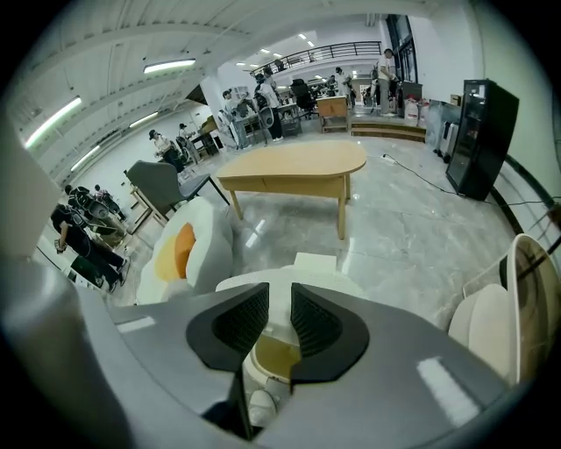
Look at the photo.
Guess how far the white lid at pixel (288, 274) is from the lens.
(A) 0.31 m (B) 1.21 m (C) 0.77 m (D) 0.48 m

(A) 0.31 m

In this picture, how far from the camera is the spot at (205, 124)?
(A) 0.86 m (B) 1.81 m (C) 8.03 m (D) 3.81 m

(D) 3.81 m

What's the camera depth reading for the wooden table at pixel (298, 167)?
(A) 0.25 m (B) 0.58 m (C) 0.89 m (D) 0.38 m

(B) 0.58 m

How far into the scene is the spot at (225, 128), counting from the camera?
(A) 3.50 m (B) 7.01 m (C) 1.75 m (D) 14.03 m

(A) 3.50 m

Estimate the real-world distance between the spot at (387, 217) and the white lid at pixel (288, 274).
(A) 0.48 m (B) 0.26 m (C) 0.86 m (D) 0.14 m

(C) 0.86 m

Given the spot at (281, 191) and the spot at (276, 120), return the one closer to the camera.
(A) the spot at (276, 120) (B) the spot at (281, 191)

(B) the spot at (281, 191)

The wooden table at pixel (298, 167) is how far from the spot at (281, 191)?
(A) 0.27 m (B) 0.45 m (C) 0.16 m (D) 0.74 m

(C) 0.16 m

